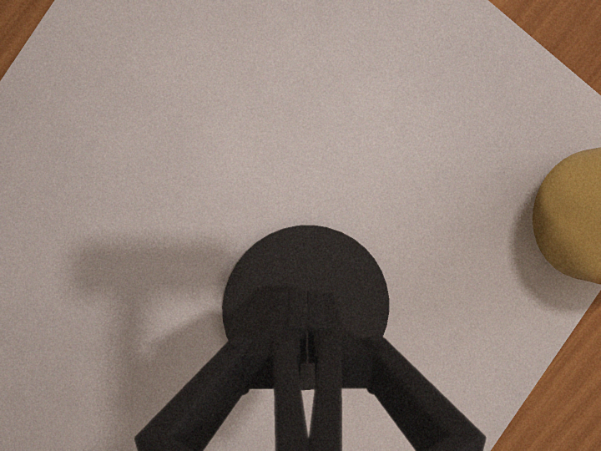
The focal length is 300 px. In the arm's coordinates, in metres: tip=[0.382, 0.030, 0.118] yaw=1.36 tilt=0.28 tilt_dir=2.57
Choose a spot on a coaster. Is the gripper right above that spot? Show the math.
Coaster: pixel (305, 270)
Spot straight below the gripper: (299, 282)
Error right in the picture: about 0.004 m
Error up in the picture: about 0.008 m
Picture right, in the arm's axes = (cos(yaw), sin(yaw)) = (cos(1.36), sin(1.36)) = (0.209, 0.978)
Picture up, in the arm's axes = (-sin(yaw), cos(yaw)) = (-0.978, 0.209)
Move = error right * picture right + error up * picture up = 0.004 * (0.209, 0.978) + 0.008 * (-0.978, 0.209) = (-0.007, 0.006) m
New position = tip + move = (0.382, 0.030) + (-0.007, 0.006) = (0.375, 0.036) m
Distance to move = sqrt((-0.007)^2 + 0.006^2) = 0.009 m
Lined up (within 0.02 m)? 0.009 < 0.02, so yes
